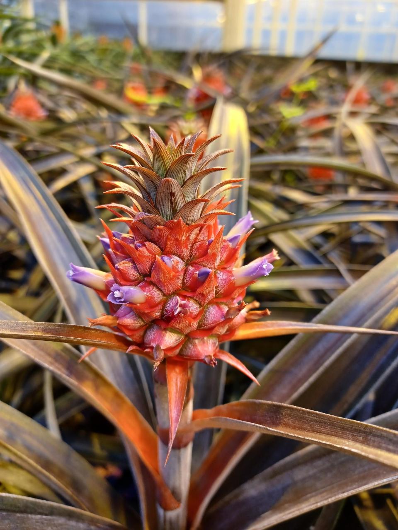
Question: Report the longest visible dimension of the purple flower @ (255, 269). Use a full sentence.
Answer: The longest measurement of the purple flower @ (255, 269) is around 0.019m.

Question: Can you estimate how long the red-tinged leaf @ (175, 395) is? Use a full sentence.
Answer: At its longest, the red-tinged leaf @ (175, 395) measures roughly 0.039m.

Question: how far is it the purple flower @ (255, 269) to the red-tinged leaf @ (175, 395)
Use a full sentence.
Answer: Between the purple flower @ (255, 269) and the red-tinged leaf @ (175, 395), the distance is 0.056m.

